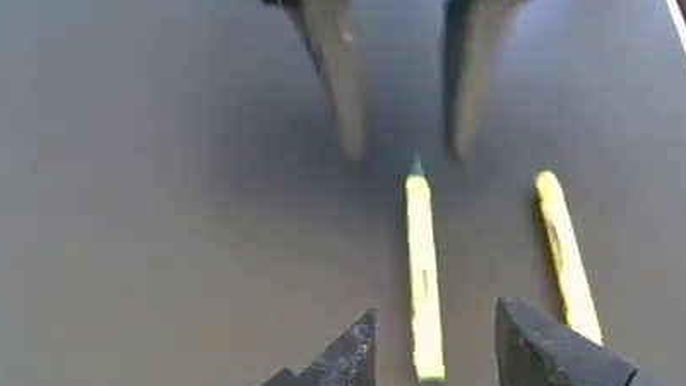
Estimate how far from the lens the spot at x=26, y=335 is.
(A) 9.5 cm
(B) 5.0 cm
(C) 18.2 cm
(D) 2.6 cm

(C) 18.2 cm

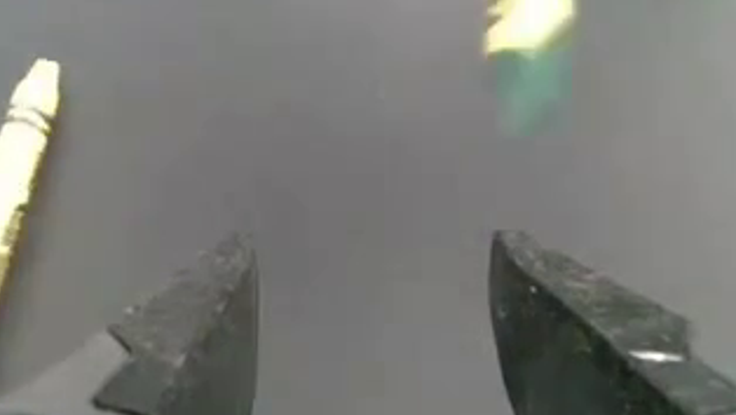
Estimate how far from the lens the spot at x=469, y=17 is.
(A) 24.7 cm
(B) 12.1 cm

(A) 24.7 cm

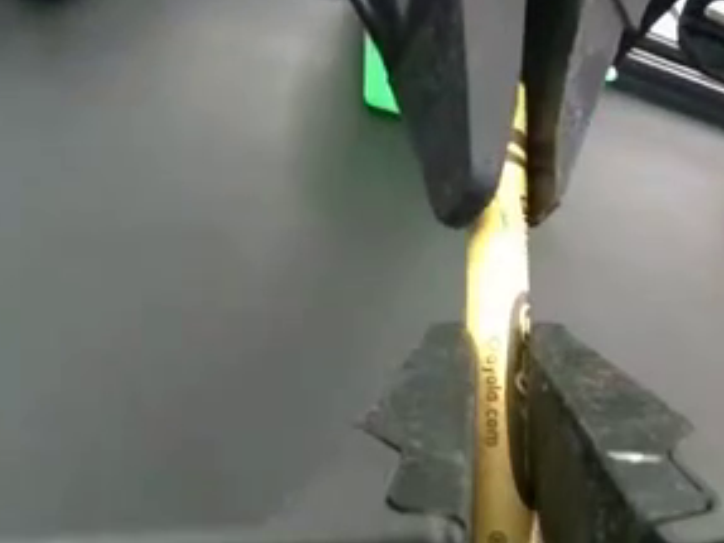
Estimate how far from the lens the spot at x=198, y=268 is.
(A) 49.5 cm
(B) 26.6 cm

(B) 26.6 cm

